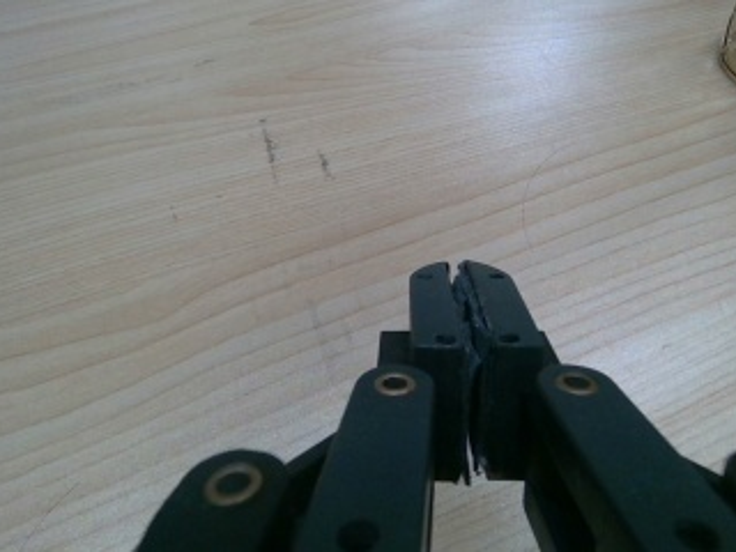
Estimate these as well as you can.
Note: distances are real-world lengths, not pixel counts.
need distance the spot at pixel (x=428, y=212) to the spot at pixel (x=695, y=369)
=> 10.6 centimetres.
Could you figure out which of the spot at pixel (x=456, y=491) and the spot at pixel (x=468, y=37) is farther away?
=> The spot at pixel (x=468, y=37).
Estimate how far from the lens the spot at pixel (x=695, y=369) is.
=> 14.9 centimetres.
Work out how far the spot at pixel (x=668, y=378) is from the camera's viewpoint.
=> 14.9 centimetres.
The spot at pixel (x=714, y=83) or the spot at pixel (x=412, y=387), farther from camera?
=> The spot at pixel (x=714, y=83).
